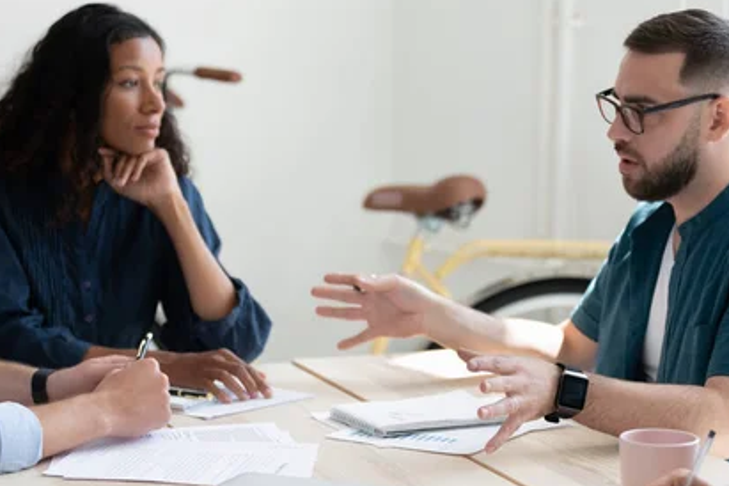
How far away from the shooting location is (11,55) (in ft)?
11.5

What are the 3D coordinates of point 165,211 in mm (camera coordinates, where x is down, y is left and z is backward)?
(-62, 397, -2537)

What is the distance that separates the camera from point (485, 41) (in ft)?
13.0

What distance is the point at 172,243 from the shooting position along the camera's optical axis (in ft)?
8.39

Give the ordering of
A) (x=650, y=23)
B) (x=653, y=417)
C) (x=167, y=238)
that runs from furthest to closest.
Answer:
1. (x=167, y=238)
2. (x=650, y=23)
3. (x=653, y=417)

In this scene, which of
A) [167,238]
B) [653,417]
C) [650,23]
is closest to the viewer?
[653,417]

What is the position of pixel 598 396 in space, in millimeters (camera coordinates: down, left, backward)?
(215, -328, -1803)

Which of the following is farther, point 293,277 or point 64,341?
point 293,277

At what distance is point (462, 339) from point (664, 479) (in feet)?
3.03

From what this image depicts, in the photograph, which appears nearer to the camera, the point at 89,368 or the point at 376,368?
the point at 89,368

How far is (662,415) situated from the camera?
1.79 metres

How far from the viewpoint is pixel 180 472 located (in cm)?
162

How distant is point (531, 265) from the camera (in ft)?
12.5

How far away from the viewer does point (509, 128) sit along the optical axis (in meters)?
3.90

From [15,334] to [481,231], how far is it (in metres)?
2.00

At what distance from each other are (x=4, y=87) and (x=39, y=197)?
1143mm

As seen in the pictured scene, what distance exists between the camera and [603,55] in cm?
356

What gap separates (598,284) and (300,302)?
198 cm

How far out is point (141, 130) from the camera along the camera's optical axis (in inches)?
99.8

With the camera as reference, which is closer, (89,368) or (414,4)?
(89,368)

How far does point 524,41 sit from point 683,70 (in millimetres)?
1781

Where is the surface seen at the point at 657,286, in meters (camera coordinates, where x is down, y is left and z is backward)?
(0.07, -0.49, -2.17)

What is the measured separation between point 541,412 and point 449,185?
5.83 ft
